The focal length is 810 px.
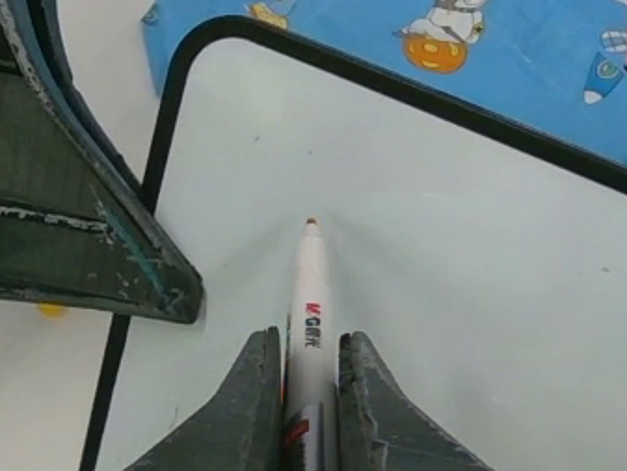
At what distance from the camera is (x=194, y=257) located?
237mm

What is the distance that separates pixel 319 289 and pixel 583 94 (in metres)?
0.292

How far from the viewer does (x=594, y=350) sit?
0.199 m

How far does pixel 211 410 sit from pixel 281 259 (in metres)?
0.125

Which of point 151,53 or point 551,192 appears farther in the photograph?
point 151,53

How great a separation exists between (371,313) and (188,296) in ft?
0.176

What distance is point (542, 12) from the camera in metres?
0.437

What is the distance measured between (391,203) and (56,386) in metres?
0.214

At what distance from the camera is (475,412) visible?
0.697 ft

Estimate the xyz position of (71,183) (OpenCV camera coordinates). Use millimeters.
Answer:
(-65, -14, 218)

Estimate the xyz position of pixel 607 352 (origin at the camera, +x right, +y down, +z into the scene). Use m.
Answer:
(0.073, 0.029, 0.197)

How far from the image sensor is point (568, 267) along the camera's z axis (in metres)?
0.198

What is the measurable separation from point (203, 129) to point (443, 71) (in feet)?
0.778

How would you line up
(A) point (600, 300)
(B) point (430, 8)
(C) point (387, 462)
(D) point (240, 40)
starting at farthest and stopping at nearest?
(B) point (430, 8) > (D) point (240, 40) > (A) point (600, 300) > (C) point (387, 462)

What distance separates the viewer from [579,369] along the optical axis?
20.1 centimetres

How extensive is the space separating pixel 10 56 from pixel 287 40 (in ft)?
0.238

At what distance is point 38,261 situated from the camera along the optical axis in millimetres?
218

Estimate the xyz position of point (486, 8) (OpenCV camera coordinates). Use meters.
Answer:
(0.096, -0.126, 0.449)

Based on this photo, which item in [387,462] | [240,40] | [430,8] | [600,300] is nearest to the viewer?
[387,462]

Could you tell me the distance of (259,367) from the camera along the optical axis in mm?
120

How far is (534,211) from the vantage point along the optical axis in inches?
7.84

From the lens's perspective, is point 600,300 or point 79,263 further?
point 79,263
